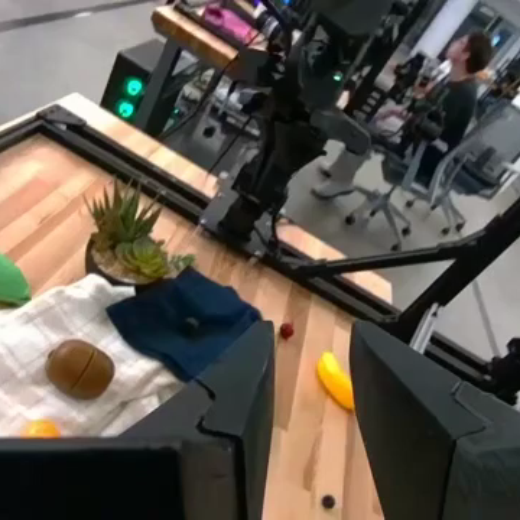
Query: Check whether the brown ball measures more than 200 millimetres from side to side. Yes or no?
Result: no
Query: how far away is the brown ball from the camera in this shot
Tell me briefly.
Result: The brown ball sits about 463 millimetres away.
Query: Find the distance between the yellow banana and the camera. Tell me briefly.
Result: 686 millimetres, roughly.
